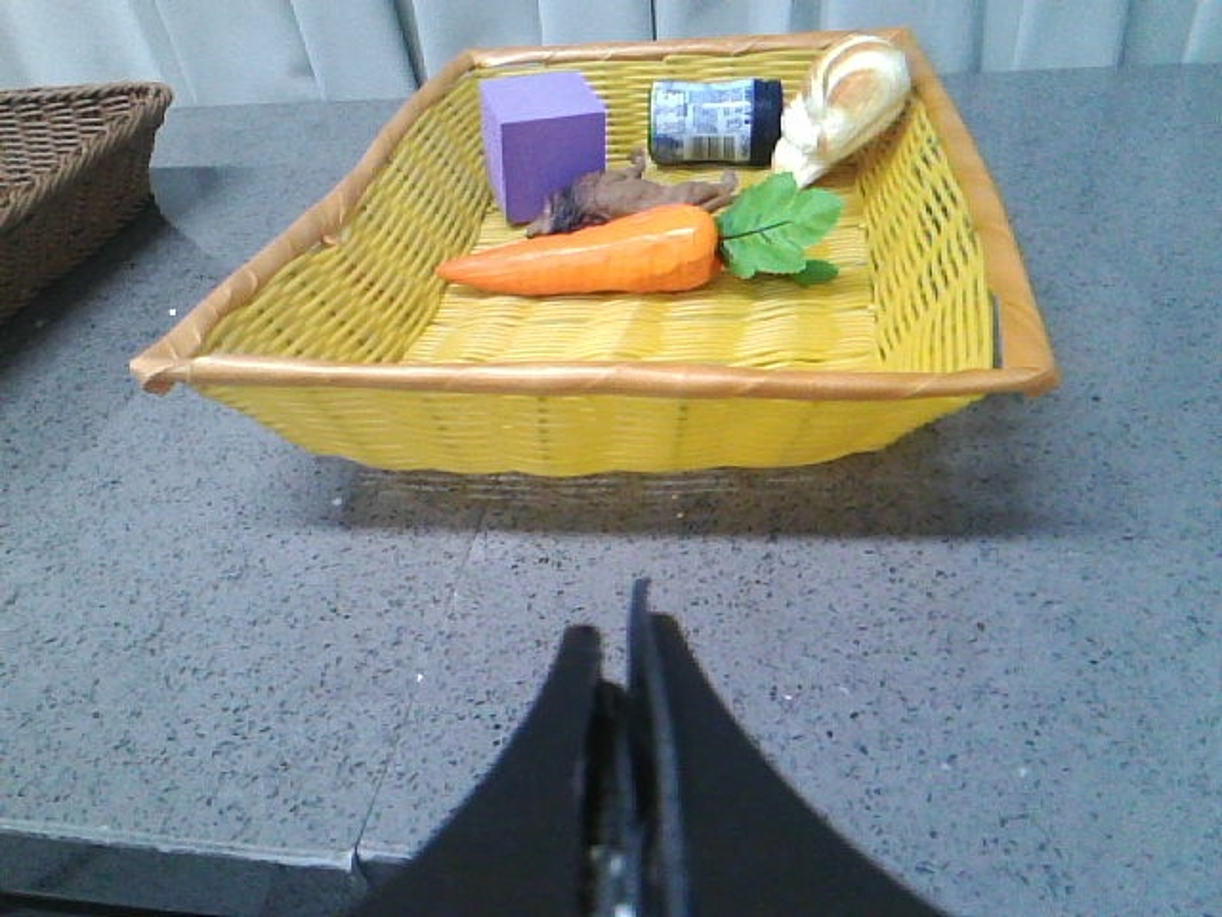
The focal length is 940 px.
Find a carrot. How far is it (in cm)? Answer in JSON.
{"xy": [659, 249], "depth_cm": 44.1}
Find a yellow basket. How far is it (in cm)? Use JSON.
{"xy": [770, 371], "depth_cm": 28.5}
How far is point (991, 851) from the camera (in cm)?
24.1
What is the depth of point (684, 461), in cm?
33.1
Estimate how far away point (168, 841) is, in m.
0.264
